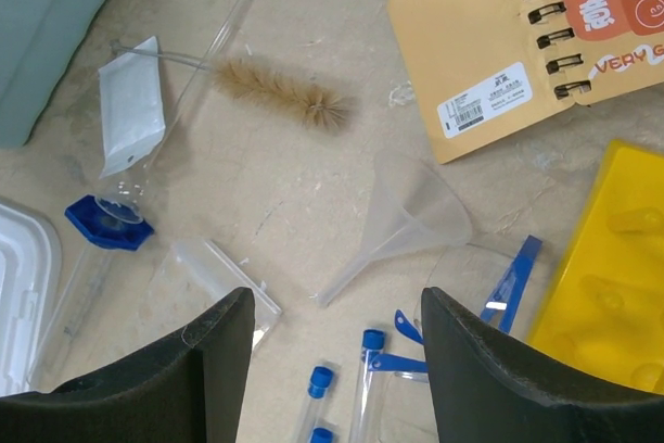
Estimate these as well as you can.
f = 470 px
Q: Do you know how far the fingertips are from the blue cap @ (321,376) (centimetres)?
A: 15.0
Q: Please tell me the depth of the brush as seen from the camera. Use centimetres.
A: 31.0
Q: distance gripper fingertips→the brown notebook (centimetres)?
A: 16.0
